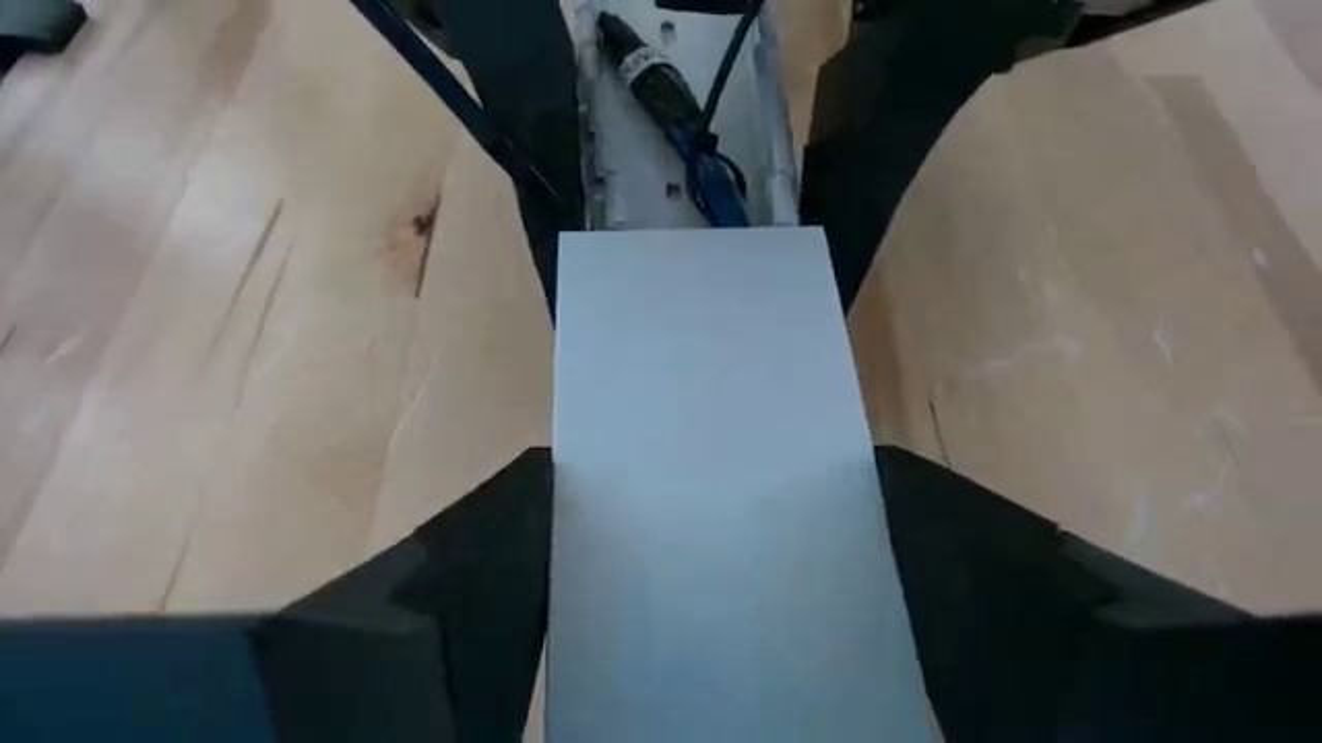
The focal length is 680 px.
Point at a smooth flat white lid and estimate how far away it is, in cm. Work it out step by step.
Location: (711, 455)
Edge pixels: (554, 485), (878, 485)
Size in pixels = 878 - 554 = 324 px
Actual size ~ 4.5 cm
Distance = focal length * actual size / size in pixels = 680 * 4.5 / 324 = 9.4 cm
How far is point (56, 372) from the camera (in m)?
0.165
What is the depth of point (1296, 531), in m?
0.126
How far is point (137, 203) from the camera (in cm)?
19.1
